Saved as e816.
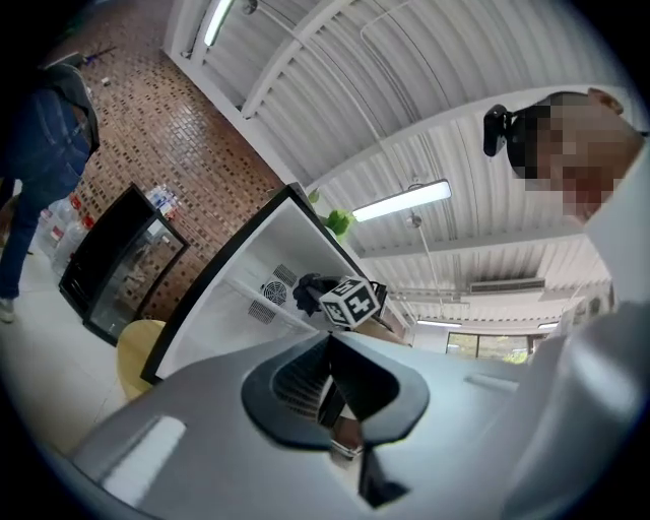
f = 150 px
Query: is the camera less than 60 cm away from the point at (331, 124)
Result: No.
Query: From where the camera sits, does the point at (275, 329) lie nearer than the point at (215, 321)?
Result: No.
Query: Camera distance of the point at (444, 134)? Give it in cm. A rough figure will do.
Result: 111
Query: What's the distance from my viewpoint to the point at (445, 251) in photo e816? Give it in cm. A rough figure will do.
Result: 206
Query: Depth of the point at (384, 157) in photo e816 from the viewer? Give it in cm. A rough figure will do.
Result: 163
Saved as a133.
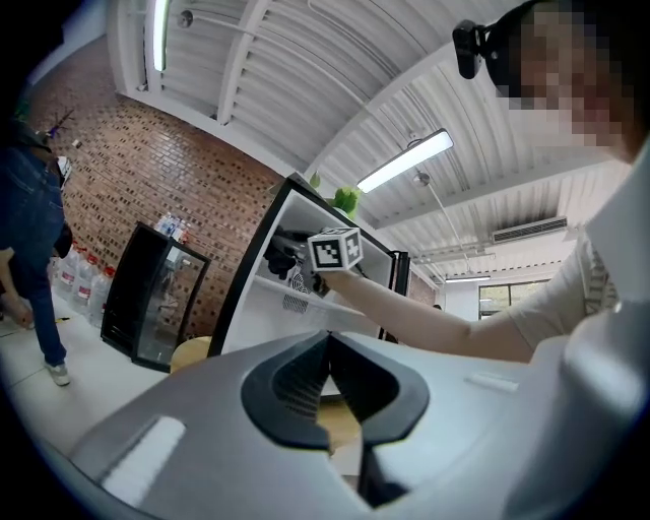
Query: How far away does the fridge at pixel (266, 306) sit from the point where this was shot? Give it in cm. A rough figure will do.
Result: 44
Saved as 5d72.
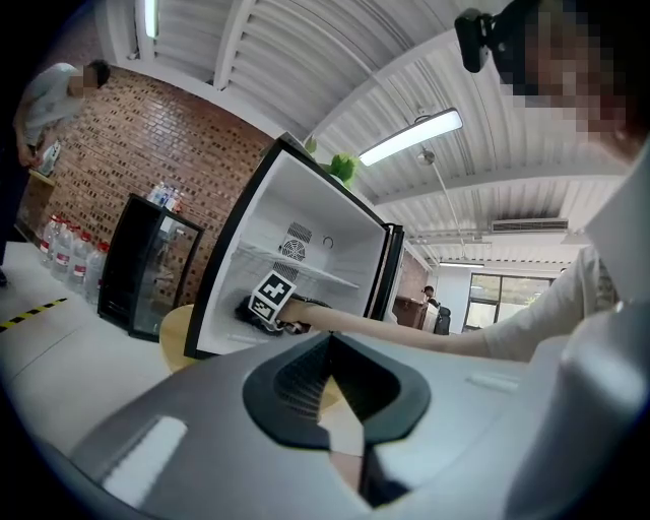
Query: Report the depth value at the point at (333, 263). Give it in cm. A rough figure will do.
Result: 60
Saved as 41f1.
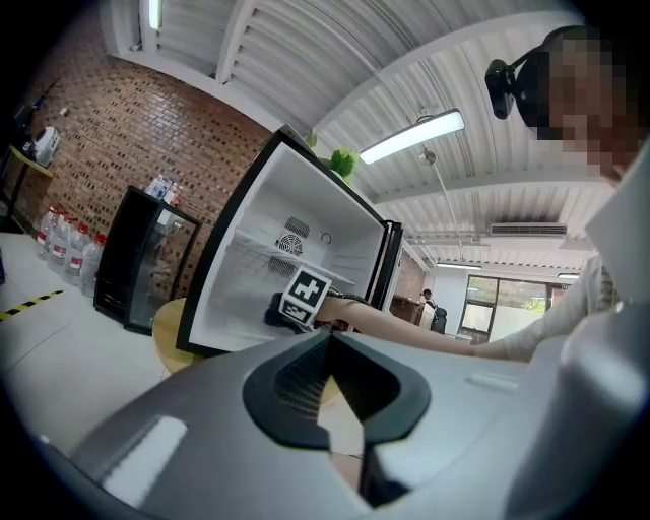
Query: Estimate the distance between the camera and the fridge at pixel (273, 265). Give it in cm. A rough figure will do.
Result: 48
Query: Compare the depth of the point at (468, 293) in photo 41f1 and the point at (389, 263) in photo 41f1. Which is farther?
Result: point at (468, 293) in photo 41f1
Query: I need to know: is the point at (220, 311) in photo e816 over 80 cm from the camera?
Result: No.
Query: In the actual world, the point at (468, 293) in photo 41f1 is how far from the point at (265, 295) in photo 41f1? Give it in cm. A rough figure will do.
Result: 510
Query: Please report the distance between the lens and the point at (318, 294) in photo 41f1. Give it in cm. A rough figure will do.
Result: 26
